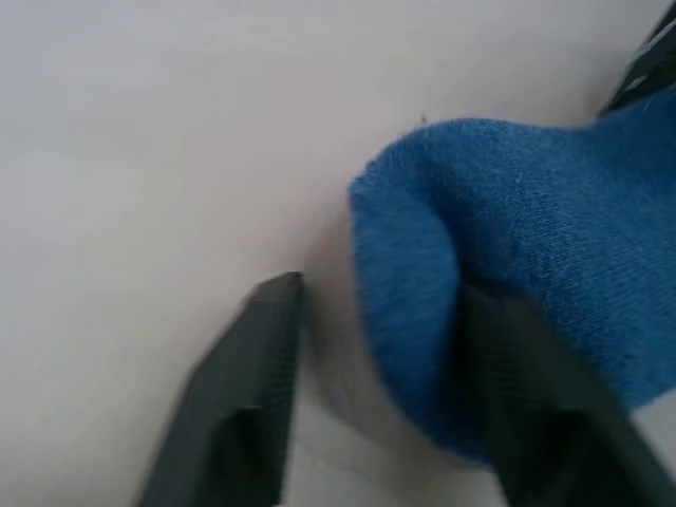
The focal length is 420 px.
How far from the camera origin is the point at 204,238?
0.10 metres

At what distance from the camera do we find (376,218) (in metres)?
0.09

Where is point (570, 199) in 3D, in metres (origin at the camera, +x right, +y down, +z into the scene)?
(0.054, -0.013, 0.095)

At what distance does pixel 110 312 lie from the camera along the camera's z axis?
89mm

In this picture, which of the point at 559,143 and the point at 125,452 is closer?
the point at 125,452

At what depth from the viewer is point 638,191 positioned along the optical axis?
0.327 ft

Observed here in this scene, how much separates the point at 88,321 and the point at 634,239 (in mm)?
122

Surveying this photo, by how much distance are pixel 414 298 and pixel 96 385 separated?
0.07m

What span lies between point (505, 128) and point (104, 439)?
110mm

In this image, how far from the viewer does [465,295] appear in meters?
0.09

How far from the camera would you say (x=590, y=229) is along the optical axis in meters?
0.09

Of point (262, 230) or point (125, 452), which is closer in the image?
point (125, 452)

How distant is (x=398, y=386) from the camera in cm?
8.0

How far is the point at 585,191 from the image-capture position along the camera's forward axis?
9.7 centimetres

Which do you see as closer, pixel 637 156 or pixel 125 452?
pixel 125 452

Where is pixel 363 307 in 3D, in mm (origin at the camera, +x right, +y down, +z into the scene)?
(5, 10, 81)

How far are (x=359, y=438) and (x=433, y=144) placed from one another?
66mm

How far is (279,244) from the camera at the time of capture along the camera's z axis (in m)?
0.10

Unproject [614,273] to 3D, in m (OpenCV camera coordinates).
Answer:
(0.060, 0.004, 0.089)

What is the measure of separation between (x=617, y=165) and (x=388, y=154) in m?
0.06

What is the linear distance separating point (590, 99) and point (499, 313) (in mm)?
105
